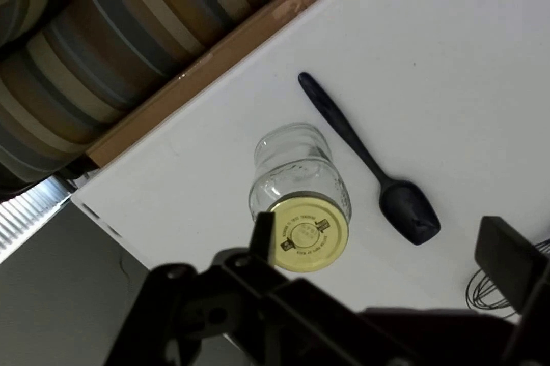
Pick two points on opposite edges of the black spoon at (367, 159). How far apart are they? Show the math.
True size ~ 24.8 cm
Endpoints: (299, 74), (430, 238)
Size in pixels = sqrt((430 - 299)**2 + (238 - 74)**2) = 210 px
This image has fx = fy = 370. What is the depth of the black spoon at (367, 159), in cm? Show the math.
Distance from the camera = focal length * true size / size in pixels = 370 * 24.8 / 210 = 43.7 cm
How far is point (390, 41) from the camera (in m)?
0.389
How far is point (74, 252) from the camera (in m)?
0.915
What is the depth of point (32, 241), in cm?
85.2
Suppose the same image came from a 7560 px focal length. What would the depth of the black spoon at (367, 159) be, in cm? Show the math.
Distance from the camera = focal length * true size / size in pixels = 7560 * 24.8 / 210 = 892.8 cm
